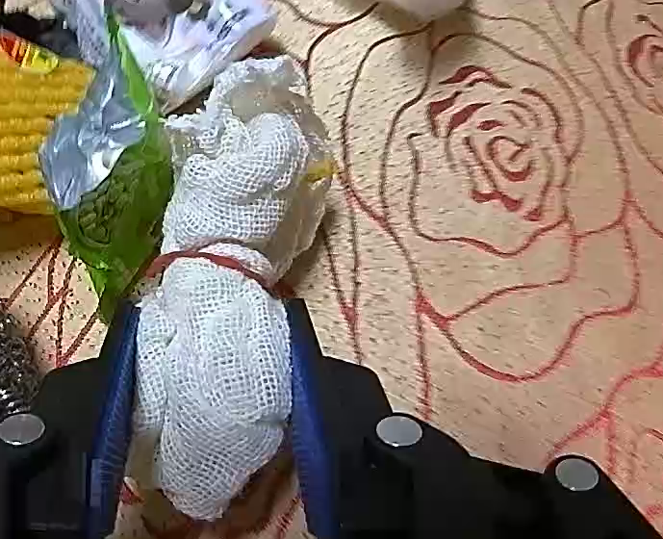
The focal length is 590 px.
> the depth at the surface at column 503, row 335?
The surface at column 503, row 335 sits about 155 millimetres away.
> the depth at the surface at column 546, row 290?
The surface at column 546, row 290 sits about 161 millimetres away.
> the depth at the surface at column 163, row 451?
The surface at column 163, row 451 sits about 100 millimetres away.
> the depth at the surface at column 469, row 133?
The surface at column 469, row 133 sits about 187 millimetres away.
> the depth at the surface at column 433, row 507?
The surface at column 433, row 507 sits about 70 millimetres away.
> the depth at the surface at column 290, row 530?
The surface at column 290, row 530 sits about 130 millimetres away.
